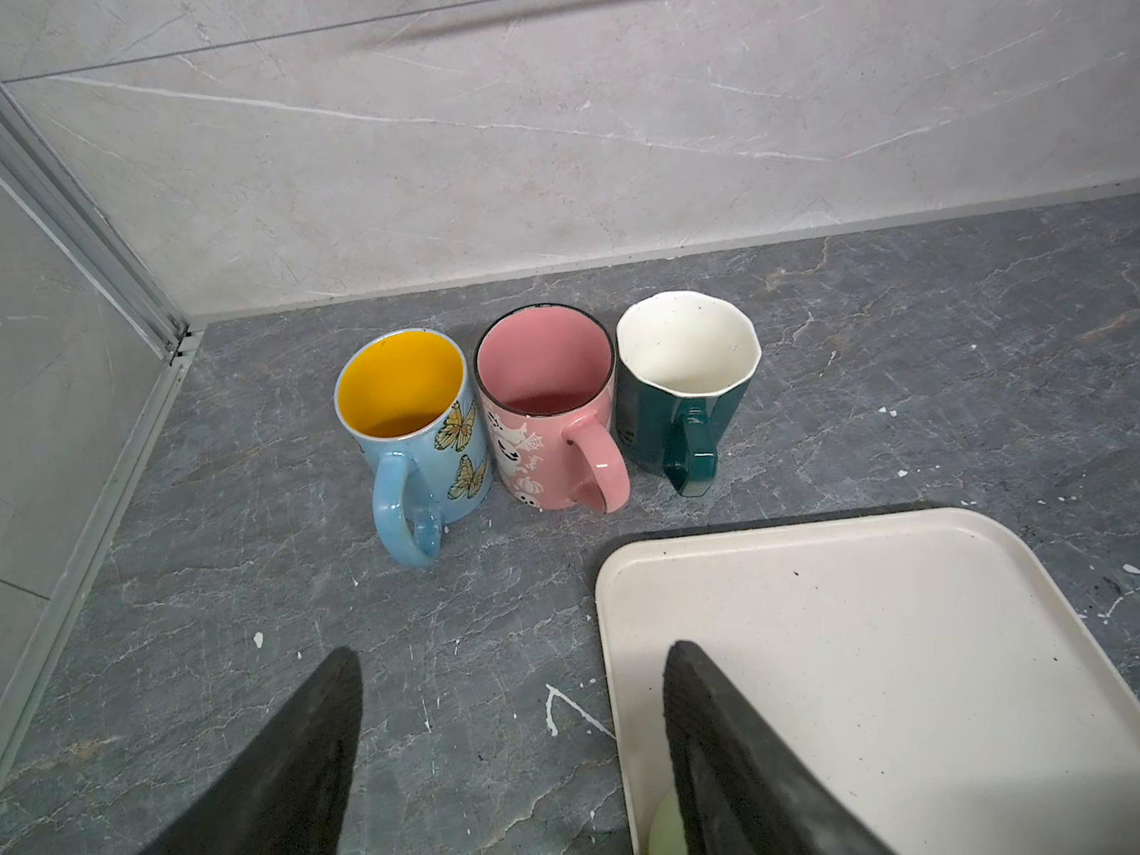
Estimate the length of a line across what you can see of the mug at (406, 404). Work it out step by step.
Actual size: about 13.2 cm
Edges: (383, 336), (448, 523)
Size in pixels = sqrt((448 - 383)^2 + (523 - 336)^2) = 198 px
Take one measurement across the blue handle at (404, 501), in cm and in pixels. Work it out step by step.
Actual size: about 6.8 cm
Edges: (396, 452), (415, 567)
Size in pixels = sqrt((415 - 396)^2 + (567 - 452)^2) = 117 px
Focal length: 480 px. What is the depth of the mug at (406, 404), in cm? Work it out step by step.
Distance from the camera = focal length * actual size / size in pixels = 480 * 13.2 / 198 = 32.0 cm
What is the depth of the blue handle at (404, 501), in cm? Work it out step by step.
Distance from the camera = focal length * actual size / size in pixels = 480 * 6.8 / 117 = 27.9 cm
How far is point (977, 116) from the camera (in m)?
0.462
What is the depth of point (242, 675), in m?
0.320
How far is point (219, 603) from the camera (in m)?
0.350
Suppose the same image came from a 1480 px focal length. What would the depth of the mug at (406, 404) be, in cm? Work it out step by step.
Distance from the camera = focal length * actual size / size in pixels = 1480 * 13.2 / 198 = 98.7 cm
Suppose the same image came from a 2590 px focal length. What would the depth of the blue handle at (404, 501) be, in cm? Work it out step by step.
Distance from the camera = focal length * actual size / size in pixels = 2590 * 6.8 / 117 = 150.5 cm
